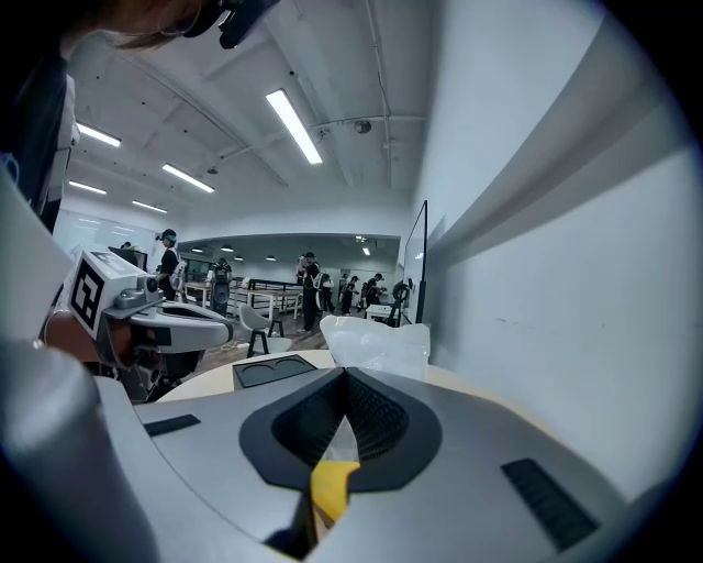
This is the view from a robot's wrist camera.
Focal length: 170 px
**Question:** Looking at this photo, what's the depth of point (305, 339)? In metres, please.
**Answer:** 3.20m

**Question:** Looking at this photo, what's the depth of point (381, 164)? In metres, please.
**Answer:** 2.60m

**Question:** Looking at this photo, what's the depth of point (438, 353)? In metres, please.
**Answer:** 1.28m

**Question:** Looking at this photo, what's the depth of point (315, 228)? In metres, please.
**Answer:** 3.46m

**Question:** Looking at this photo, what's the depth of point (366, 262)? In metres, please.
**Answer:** 4.94m

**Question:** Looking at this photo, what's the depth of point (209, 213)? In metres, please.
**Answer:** 4.23m

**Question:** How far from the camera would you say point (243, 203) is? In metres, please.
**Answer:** 3.91m

